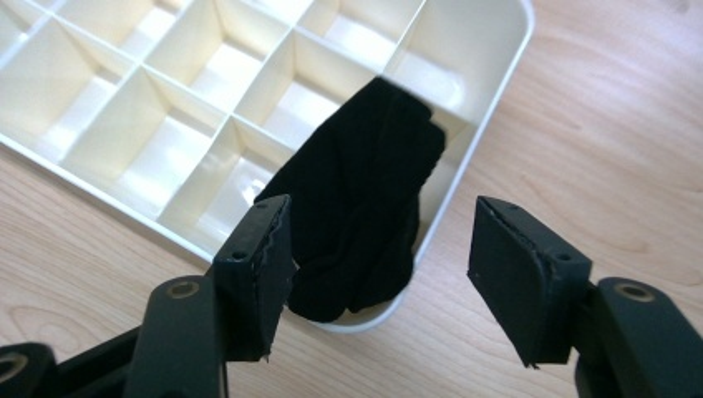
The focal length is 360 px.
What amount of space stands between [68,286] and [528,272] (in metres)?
0.24

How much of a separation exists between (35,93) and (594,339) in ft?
0.93

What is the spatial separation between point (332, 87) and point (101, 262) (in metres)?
0.18

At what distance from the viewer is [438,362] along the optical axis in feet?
0.71

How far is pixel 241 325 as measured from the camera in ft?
0.24

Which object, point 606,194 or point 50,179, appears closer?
point 50,179

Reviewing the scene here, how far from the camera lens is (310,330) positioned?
0.21 m

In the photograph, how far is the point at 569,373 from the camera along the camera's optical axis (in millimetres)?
223

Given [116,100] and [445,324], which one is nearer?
[116,100]

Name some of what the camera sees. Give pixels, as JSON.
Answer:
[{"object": "cream plastic divided tray", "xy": [488, 75]}, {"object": "rolled black fabric sock", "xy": [357, 206]}]

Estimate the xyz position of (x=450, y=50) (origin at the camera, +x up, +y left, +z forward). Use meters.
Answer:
(0.102, -0.069, 0.246)

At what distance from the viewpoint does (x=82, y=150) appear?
0.18m

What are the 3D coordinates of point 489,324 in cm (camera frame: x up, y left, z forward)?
(-7.8, -8.8, 22.5)

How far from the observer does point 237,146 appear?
220mm

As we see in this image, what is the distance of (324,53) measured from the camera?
0.698ft

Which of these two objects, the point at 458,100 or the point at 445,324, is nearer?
the point at 445,324

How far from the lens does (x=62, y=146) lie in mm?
225

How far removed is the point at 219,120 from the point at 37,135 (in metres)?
0.12
